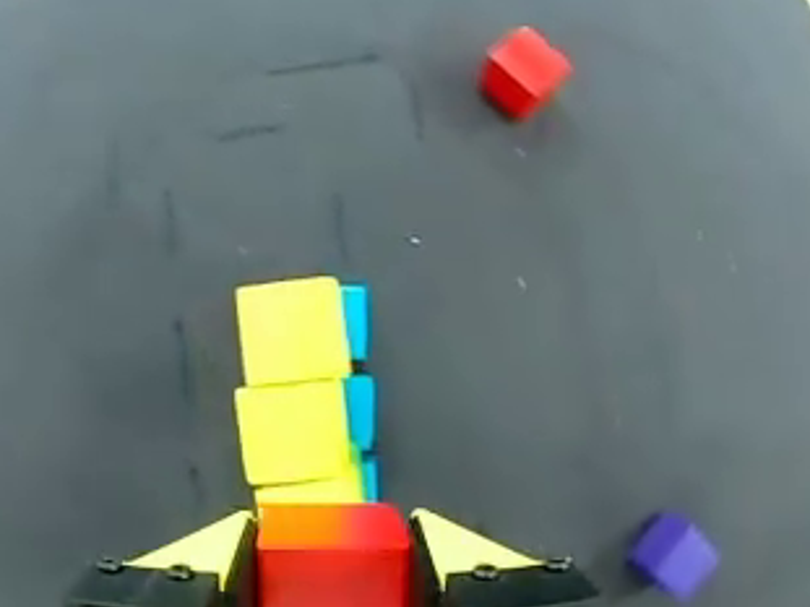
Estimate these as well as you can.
How long would a straight line from the yellow cube at (x=290, y=324) to the red cube at (x=527, y=66) be? Round it.
roughly 17cm
How wide is the yellow cube at (x=290, y=324), so I know how far to open the claw? Round it.
roughly 3cm
Checking: how far is the red cube at (x=527, y=66) from my camera right now? Round it.
roughly 23cm
How far is the purple cube at (x=673, y=553) from me, looking through this camera? Round it.
roughly 20cm
Estimate the camera's range to the yellow cube at (x=290, y=324). Round it.
roughly 17cm
